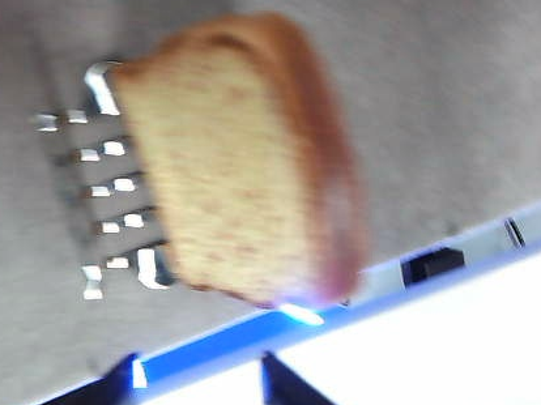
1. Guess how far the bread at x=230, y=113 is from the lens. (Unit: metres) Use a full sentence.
The bread at x=230, y=113 appears at a camera distance of 0.20 metres.
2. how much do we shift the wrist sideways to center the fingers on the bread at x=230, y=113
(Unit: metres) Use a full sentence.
The arm's lateral step to align the jaws with the bread at x=230, y=113 is 0.01 metres right.
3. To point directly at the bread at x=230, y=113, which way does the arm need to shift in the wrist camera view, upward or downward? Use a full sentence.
In the gripper's camera frame, the direction toward the bread at x=230, y=113 is up.
